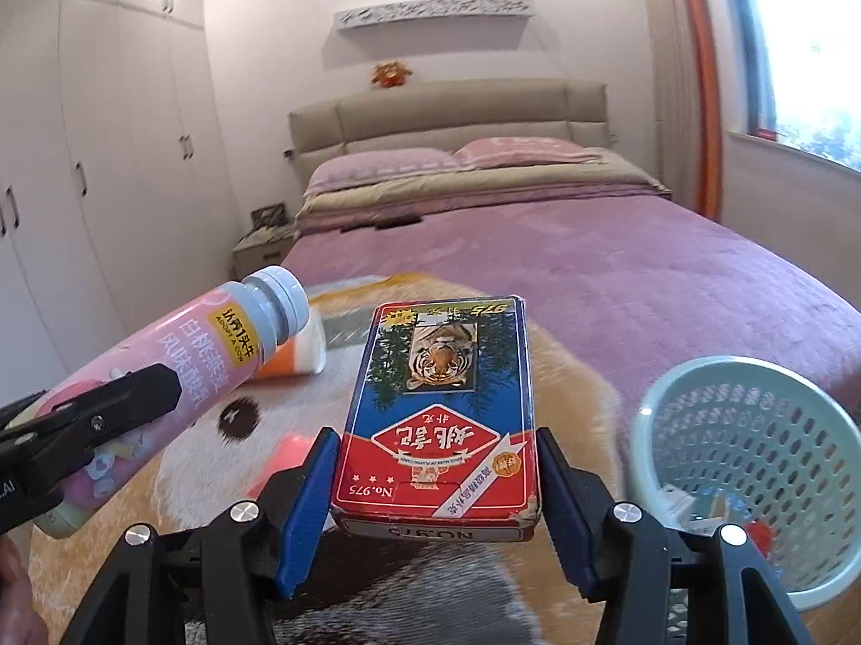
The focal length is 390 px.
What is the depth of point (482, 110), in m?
1.878
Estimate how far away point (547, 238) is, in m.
1.147
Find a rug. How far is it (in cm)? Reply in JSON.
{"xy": [390, 595], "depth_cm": 17.9}
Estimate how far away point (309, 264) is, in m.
1.206
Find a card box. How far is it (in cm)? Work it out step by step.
Location: (443, 413)
Edges: (345, 426), (532, 418)
Span in pixels = √((532 - 345)² + (426 - 418)²) = 187 px
Actual span ≈ 5.9 cm
Distance from the camera = focal length · actual span / span in pixels = 390 · 5.9 / 187 = 12.3 cm
